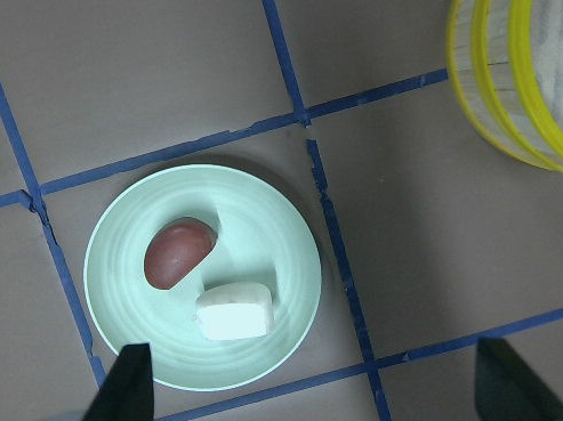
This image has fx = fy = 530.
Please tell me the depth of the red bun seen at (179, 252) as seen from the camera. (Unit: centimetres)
~42.5cm
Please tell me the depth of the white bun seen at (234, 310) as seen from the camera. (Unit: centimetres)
~43.0cm
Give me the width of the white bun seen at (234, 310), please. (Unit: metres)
~0.064m
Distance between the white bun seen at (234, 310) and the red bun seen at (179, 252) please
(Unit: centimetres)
~6.5cm
